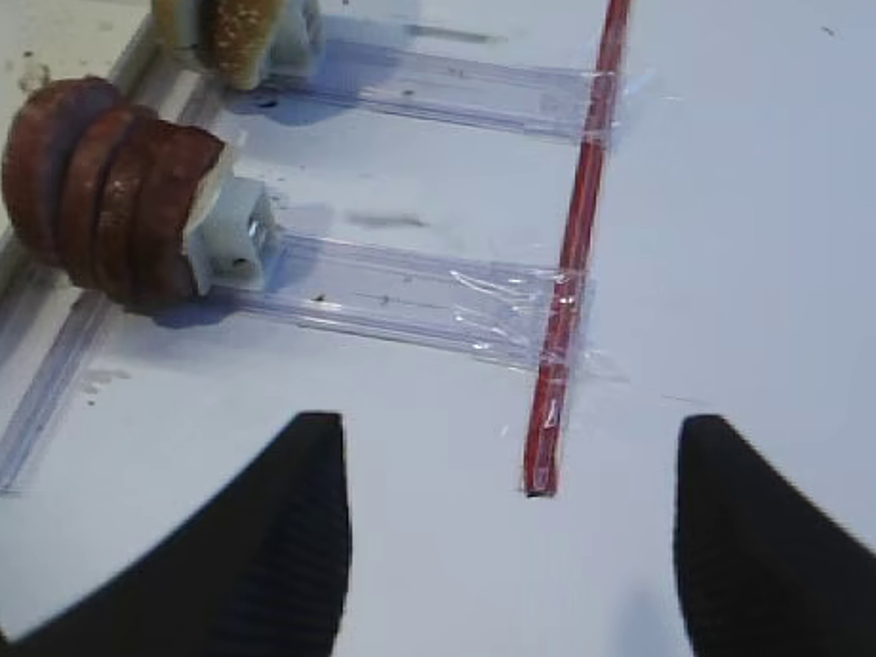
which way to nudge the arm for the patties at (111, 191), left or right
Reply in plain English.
left

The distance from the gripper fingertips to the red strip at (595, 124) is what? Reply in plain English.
About 29 cm from the red strip at (595, 124).

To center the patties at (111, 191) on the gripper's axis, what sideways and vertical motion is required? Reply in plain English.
You'd move 12 cm left and 2 cm down.

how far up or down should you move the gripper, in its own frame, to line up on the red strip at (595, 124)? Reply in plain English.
Move 3 cm down.

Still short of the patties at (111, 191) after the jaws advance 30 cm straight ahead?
No.

